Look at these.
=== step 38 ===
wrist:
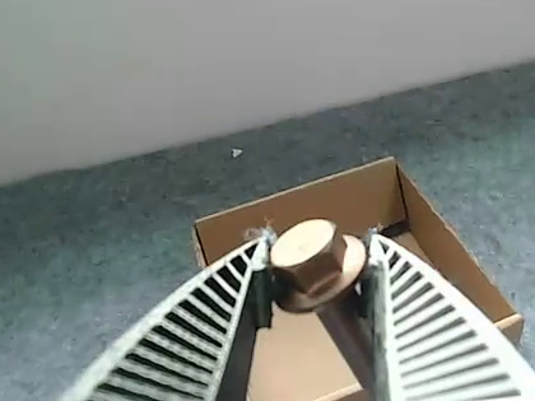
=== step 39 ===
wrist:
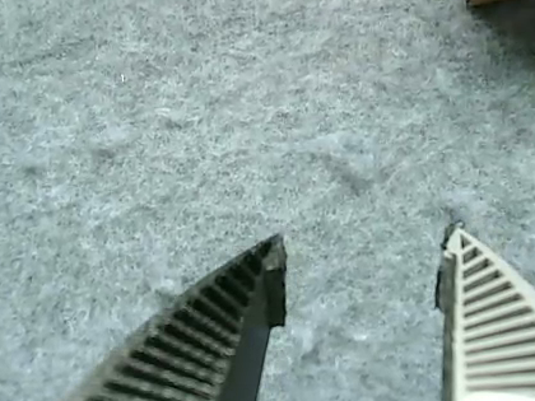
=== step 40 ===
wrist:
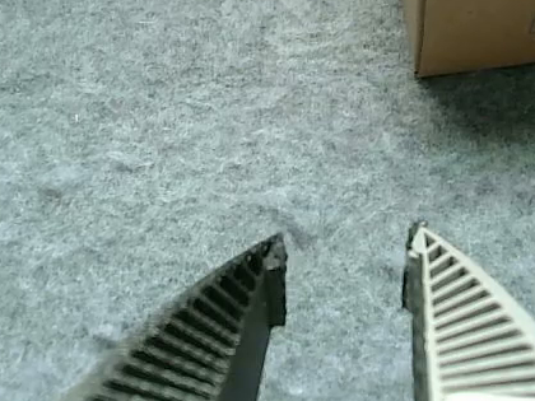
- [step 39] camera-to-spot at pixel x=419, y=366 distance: 15.2 cm
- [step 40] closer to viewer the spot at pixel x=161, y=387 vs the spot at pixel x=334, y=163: the spot at pixel x=161, y=387
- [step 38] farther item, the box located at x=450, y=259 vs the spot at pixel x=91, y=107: the spot at pixel x=91, y=107
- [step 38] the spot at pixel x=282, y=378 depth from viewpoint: 35.5 cm
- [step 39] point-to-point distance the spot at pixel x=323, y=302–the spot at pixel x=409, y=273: 2.5 cm
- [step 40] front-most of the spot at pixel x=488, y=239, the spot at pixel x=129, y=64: the spot at pixel x=488, y=239
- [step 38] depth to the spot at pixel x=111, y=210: 48.9 cm
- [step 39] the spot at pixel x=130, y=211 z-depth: 19.0 cm
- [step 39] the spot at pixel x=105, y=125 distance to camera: 20.2 cm
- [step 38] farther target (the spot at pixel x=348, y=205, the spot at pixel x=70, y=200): the spot at pixel x=70, y=200
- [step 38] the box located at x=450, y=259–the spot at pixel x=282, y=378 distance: 13.0 cm
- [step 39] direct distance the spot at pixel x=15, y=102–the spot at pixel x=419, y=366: 16.6 cm
